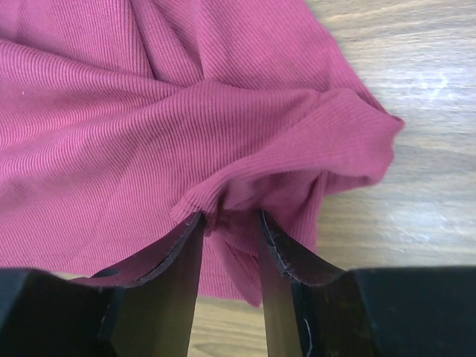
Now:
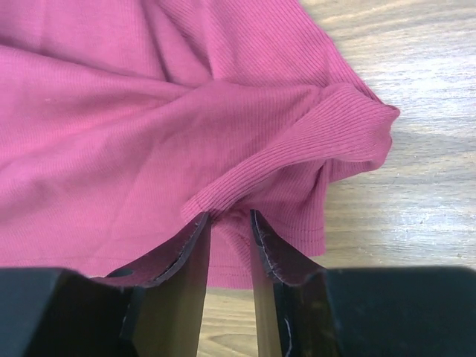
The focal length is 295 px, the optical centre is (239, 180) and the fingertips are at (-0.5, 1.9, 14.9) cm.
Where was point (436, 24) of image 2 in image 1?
[451, 29]
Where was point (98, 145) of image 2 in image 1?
[78, 144]
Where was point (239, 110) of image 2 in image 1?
[230, 113]
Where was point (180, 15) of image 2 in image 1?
[170, 5]
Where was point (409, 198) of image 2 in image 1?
[410, 216]
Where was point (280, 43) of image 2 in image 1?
[278, 41]
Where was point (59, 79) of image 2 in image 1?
[36, 71]
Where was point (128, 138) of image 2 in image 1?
[111, 138]
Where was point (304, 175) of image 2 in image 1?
[297, 185]
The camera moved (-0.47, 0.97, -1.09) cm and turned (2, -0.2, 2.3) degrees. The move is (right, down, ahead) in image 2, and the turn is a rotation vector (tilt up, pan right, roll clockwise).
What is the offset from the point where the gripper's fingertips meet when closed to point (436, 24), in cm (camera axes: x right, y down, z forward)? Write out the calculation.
Match in image 1: (451, 29)
Lens distortion: small
With the camera's turn undone = (451, 29) rotated by (-2, 0.2, -2.3) degrees = (443, 33)
Disparity in y = 33 − 24 = 9 px, too small to triangulate
Depth ≈ 13.2 cm
Right of the camera = (x − centre x) × depth ÷ focal length = (436 − 239) × 13.2 ÷ 295 = 8.8 cm
Down from the camera = (y − centre y) × depth ÷ focal length = (24 − 180) × 13.2 ÷ 295 = -7.0 cm
From the fingertips = (right, down, depth) − fingertips = (8.8, -7.0, 13.2) − (-0.5, 1.9, 14.9) = (9.3, -8.9, -1.7) cm
Would closing now pinch that exact spot? no
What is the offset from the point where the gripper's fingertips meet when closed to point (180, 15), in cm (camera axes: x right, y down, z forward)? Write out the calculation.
Match in image 1: (170, 5)
Lens distortion: small
With the camera's turn undone = (170, 5) rotated by (-2, 0.2, -2.3) degrees = (166, 22)
Disparity in x = 166 − 180 = -14 px
Pixels from centre = 166 − 239 = -73 px
Depth = (focal length × move right − pixels from centre × move ahead) ÷ disparity = (295 × (-0.47) − (-73) × (-1.09)) ÷ (-14) = (-138.65 − 79.57) ÷ (-14) = -218.22 ÷ (-14) = 15.6 cm
Right of the camera = (x − centre x) × depth ÷ focal length = (180 − 239) × 15.6 ÷ 295 = -3.1 cm
Down from the camera = (y − centre y) × depth ÷ focal length = (15 − 180) × 15.6 ÷ 295 = -8.7 cm
From the fingertips = (right, down, depth) − fingertips = (-3.1, -8.7, 15.6) − (-0.5, 1.9, 14.9) = (-2.6, -10.6, 0.7) cm
Would closing now pinch that exact spot? no
